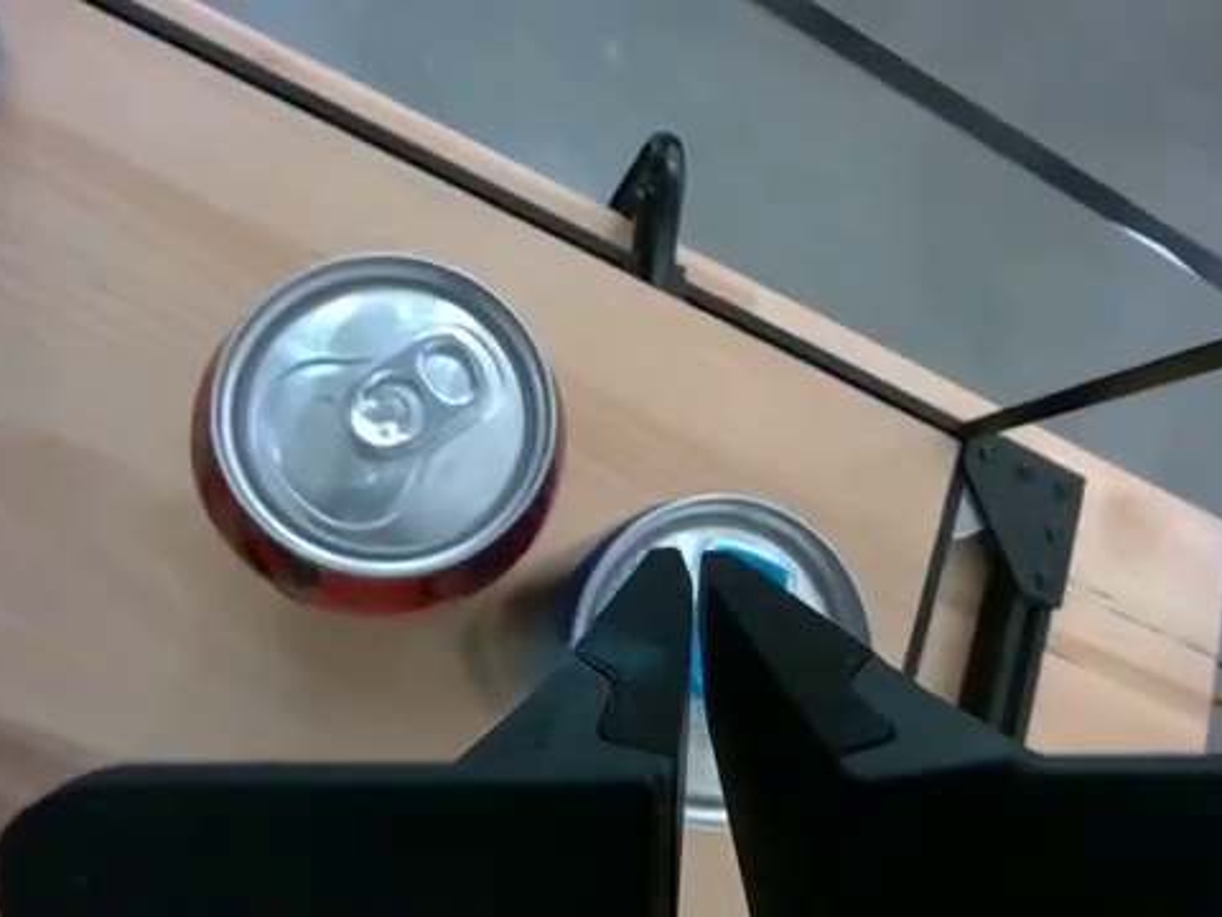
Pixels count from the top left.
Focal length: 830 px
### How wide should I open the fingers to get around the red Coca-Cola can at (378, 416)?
5.8 cm

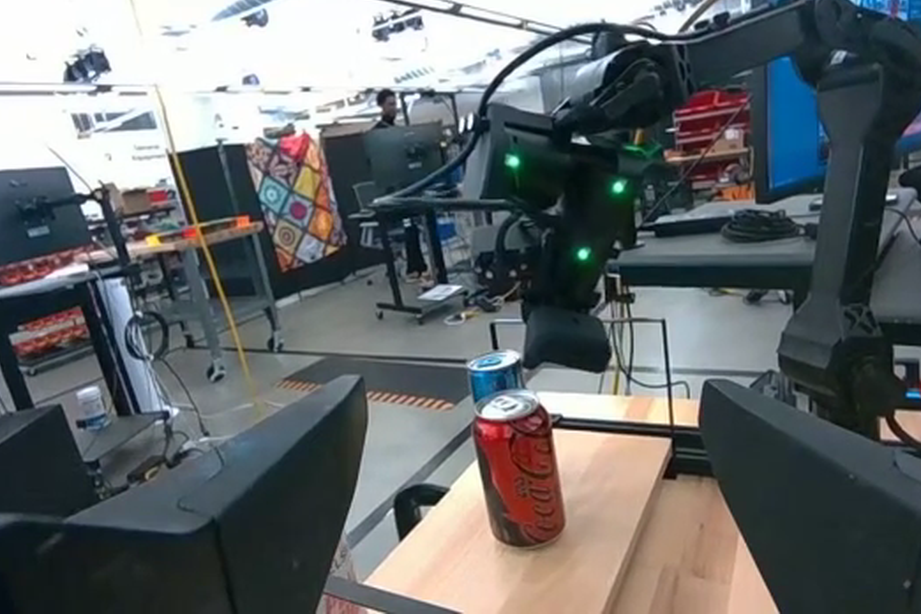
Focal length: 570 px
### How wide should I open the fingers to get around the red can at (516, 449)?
6.4 cm

